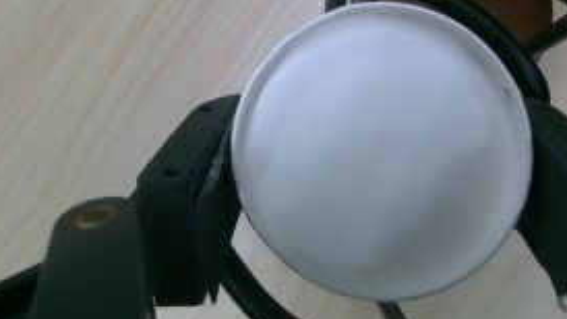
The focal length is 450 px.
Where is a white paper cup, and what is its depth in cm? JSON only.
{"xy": [383, 129], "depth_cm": 8.1}
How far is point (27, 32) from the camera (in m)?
0.238
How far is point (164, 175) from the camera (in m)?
0.071
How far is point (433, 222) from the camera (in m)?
0.079
